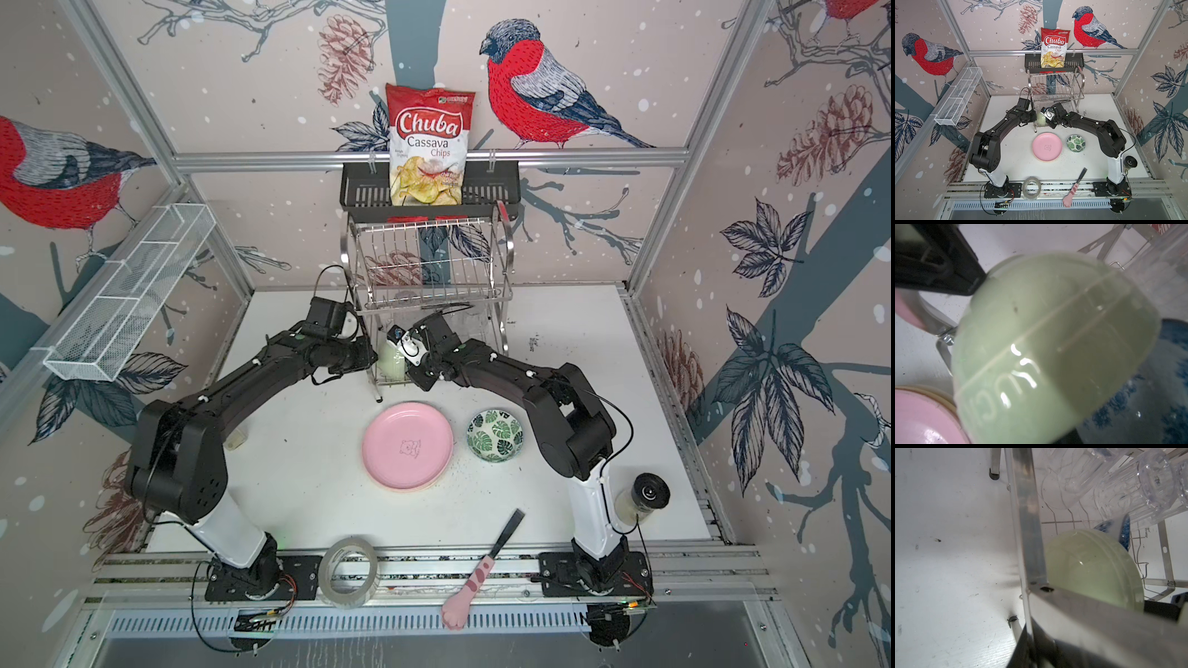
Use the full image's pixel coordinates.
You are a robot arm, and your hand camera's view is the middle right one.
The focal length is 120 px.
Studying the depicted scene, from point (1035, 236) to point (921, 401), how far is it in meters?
0.279

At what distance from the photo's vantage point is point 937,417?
0.129 meters

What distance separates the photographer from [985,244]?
0.224 meters

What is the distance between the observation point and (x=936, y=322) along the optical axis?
82 millimetres

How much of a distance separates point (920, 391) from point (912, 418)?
3.1 cm

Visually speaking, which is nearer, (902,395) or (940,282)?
(940,282)

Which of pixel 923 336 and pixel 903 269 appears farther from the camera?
pixel 923 336

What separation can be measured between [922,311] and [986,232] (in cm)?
22.8

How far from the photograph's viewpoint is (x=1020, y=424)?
46 millimetres

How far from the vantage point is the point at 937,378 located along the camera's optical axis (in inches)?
6.60

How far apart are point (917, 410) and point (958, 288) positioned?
14.1 centimetres

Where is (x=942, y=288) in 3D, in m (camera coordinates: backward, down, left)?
(-0.061, -0.020, 0.046)

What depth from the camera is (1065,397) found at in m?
0.044

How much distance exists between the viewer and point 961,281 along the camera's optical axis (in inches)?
2.45

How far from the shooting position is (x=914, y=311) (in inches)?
2.76

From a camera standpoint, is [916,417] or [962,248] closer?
[962,248]

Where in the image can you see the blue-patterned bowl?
(1181, 376)

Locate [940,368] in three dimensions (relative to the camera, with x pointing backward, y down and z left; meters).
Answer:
(-0.171, 0.042, 0.132)
